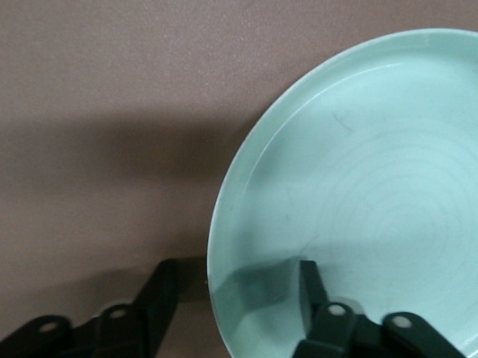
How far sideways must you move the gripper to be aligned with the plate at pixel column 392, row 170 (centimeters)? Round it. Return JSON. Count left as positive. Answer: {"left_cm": -7}
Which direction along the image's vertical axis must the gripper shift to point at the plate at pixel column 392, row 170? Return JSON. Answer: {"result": "up"}
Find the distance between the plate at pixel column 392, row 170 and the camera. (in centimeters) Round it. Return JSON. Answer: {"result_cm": 15}
